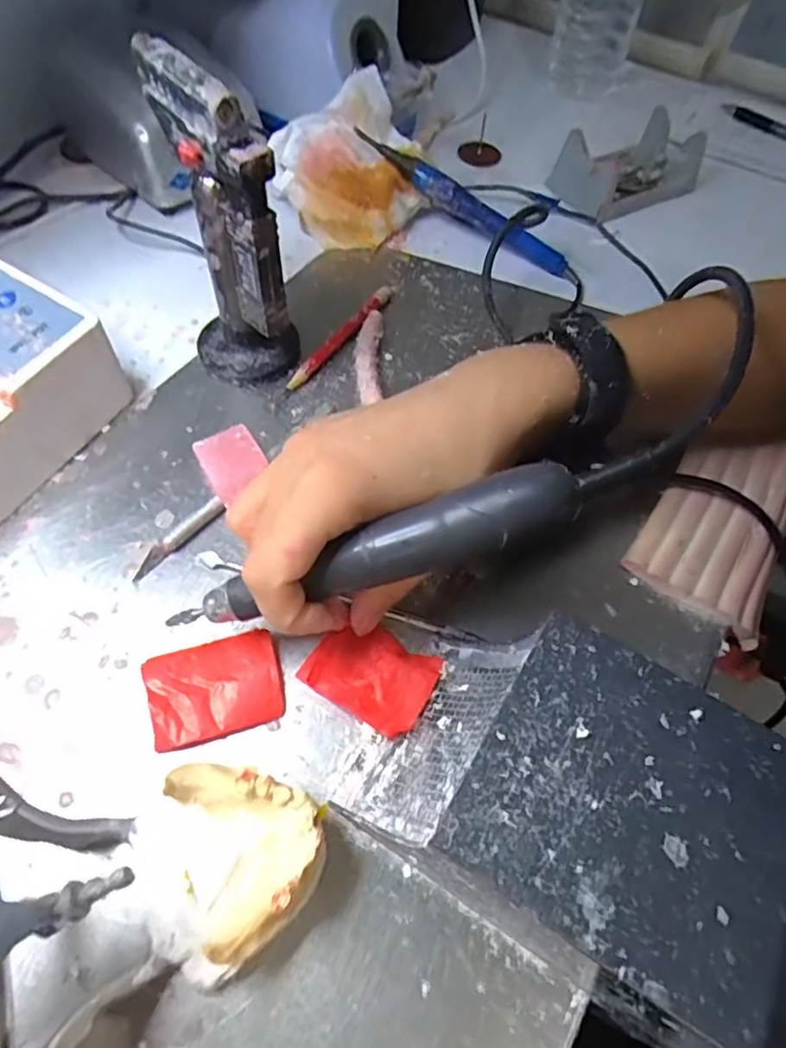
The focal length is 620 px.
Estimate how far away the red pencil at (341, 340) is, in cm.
38.4
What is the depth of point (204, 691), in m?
0.258
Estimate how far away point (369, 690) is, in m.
0.264
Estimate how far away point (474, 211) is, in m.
0.423
